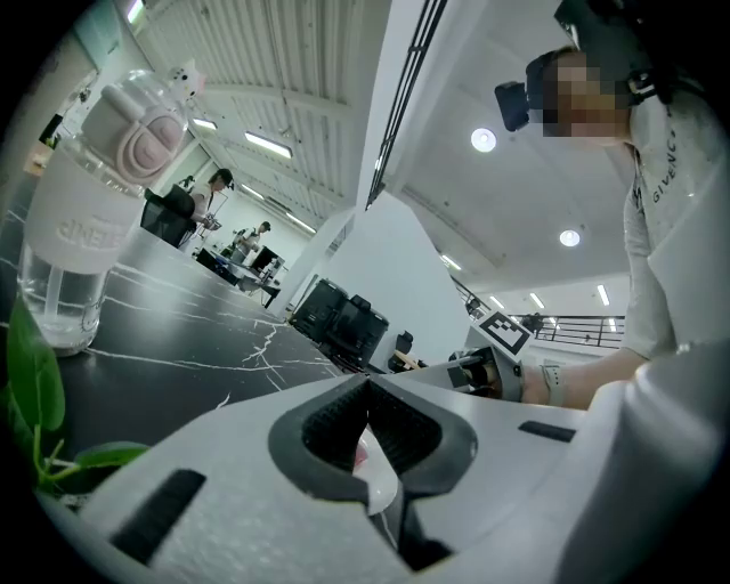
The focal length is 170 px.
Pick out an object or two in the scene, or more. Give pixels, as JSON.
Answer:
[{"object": "pink lid", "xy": [139, 137]}]

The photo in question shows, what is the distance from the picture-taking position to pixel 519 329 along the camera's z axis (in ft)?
0.543

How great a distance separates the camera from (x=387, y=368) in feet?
9.891
